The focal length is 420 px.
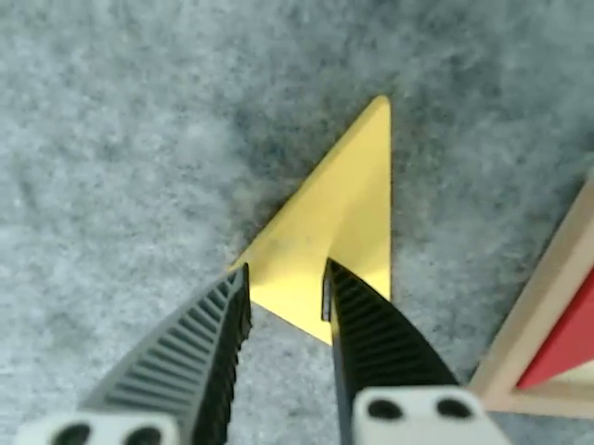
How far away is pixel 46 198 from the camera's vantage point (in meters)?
0.127

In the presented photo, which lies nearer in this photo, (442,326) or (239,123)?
(239,123)

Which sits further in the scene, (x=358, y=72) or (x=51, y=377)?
(x=51, y=377)

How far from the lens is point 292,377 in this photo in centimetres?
15.8

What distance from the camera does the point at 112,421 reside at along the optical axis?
0.072m

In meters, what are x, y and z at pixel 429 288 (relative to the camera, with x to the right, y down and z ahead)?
(0.046, 0.022, 0.147)

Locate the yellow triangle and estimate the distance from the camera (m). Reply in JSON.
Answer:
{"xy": [338, 209], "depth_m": 0.129}

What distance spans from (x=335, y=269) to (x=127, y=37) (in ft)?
0.277

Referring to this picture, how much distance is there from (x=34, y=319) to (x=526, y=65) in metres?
0.177

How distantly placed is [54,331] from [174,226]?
6.6cm

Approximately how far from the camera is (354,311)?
0.105m

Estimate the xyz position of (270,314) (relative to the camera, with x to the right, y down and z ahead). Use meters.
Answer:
(-0.009, 0.030, 0.142)

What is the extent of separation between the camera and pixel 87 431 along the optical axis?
71 millimetres

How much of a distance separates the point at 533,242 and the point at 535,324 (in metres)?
0.029

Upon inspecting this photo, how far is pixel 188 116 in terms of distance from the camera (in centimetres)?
11.6

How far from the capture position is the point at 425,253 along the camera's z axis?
0.460 ft

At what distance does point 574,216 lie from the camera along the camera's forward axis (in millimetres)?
131
